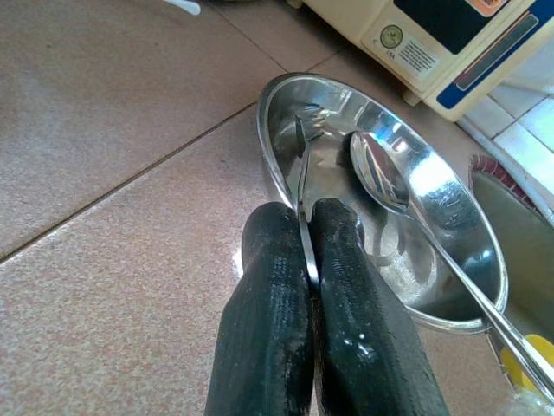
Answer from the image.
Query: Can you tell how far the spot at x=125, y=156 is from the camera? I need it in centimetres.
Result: Around 14.6 cm.
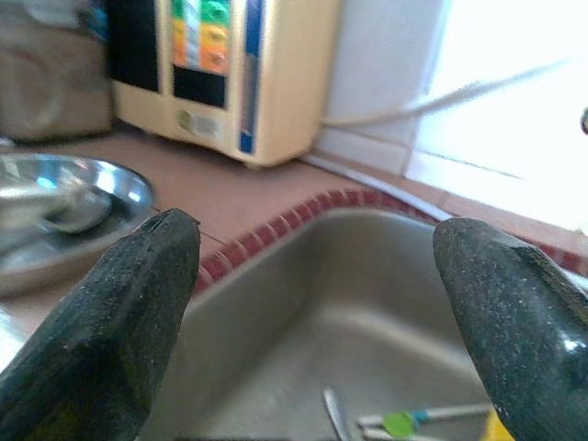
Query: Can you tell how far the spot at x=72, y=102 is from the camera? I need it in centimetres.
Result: Around 38.4 cm.
